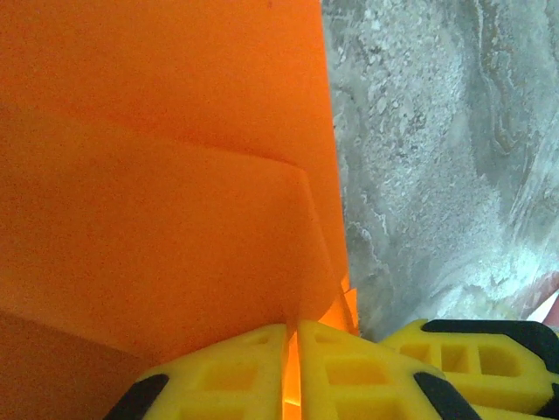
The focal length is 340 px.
Operator: distance from the point at [275, 58] to the point at [272, 228]?
A. 0.035 m
B. 0.016 m
C. 0.008 m
Robot: A
Operator: Looking at this photo, what's the depth of the point at [275, 58]?
A. 0.015 m
B. 0.131 m
C. 0.064 m
D. 0.031 m
Robot: C
Operator: What's the depth of the point at [292, 395] in this frame?
A. 0.051 m
B. 0.096 m
C. 0.027 m
Robot: B
Operator: What's the depth to the point at [218, 317]?
A. 0.024 m
B. 0.042 m
C. 0.074 m
D. 0.128 m
Robot: C
Operator: Compared with the point at [41, 35], is the point at [272, 228] farther from the camera?
A. Yes
B. No
Robot: A
